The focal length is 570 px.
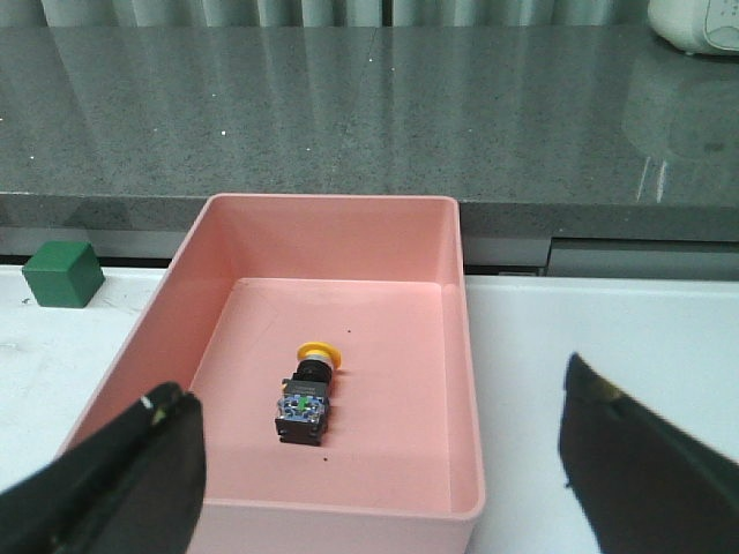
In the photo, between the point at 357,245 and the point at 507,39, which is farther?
the point at 507,39

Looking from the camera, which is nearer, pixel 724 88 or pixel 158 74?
pixel 724 88

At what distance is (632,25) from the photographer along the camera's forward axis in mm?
1004

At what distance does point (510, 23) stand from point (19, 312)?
91.8 centimetres

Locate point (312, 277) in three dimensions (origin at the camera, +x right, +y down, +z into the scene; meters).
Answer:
(-0.056, 0.015, 0.596)

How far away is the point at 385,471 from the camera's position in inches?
16.50

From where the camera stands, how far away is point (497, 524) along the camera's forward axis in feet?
1.271

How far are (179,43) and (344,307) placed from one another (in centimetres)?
67.4

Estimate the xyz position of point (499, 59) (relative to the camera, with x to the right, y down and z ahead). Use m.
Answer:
(0.205, -0.313, 0.877)

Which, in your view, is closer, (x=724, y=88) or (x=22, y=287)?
(x=22, y=287)

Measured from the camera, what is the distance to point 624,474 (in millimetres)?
91

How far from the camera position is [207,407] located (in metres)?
0.470

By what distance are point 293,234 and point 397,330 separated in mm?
140

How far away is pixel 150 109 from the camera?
29.54 inches

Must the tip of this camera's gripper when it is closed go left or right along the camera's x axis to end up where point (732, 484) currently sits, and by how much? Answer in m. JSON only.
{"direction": "right", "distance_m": 0.044}

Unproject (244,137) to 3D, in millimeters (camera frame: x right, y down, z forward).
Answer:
(-144, -149, 674)

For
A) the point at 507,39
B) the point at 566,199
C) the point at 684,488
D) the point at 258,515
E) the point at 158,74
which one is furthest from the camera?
the point at 507,39

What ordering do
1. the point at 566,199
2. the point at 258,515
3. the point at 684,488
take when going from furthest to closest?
1. the point at 566,199
2. the point at 258,515
3. the point at 684,488

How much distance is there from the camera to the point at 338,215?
1.797 ft

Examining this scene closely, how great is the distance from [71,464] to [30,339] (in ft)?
1.766

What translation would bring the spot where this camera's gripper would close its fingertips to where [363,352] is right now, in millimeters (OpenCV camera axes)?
(-5, 49, 398)

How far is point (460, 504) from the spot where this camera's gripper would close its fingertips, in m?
0.276

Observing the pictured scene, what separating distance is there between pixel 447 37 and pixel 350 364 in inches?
27.27

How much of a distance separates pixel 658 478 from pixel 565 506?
0.358 meters

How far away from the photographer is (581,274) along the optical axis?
0.601m

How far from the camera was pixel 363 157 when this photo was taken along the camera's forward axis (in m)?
0.625

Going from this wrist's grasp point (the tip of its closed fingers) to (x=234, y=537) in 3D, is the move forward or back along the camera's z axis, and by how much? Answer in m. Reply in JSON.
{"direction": "forward", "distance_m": 0.203}
